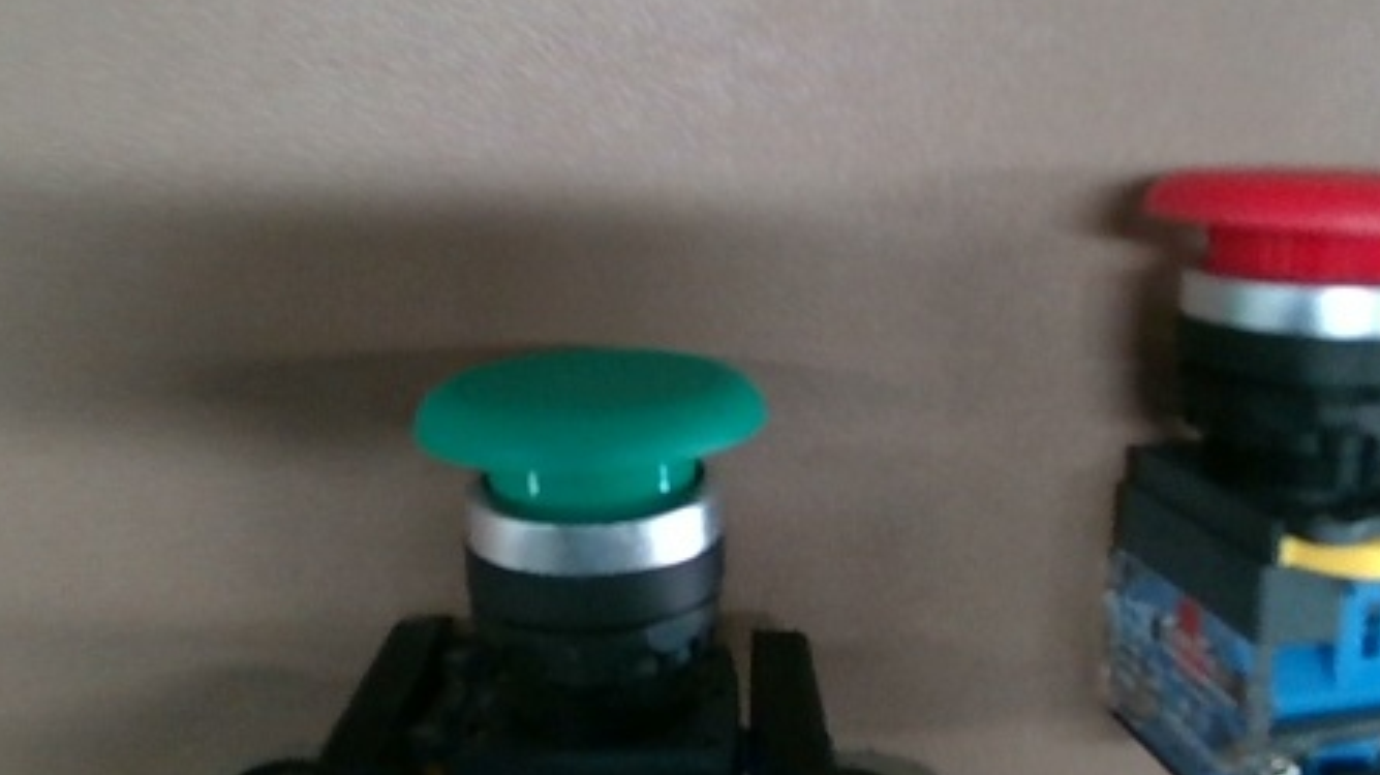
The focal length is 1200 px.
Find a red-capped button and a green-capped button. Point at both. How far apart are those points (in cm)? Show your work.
Red-capped button: pixel (1313, 227), depth ≈ 13.9 cm
Green-capped button: pixel (584, 432), depth ≈ 13.3 cm
Offset in the image plane ≈ 8.8 cm
Depth offset = 13.9 - 13.3 = 0.6 cm
Distance = √(offset in the image plane² + depth offset²) = √(8.8² + 0.6²) = 8.8 cm
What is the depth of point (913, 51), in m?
0.158
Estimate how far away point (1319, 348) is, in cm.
13.9
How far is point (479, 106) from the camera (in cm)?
15.3
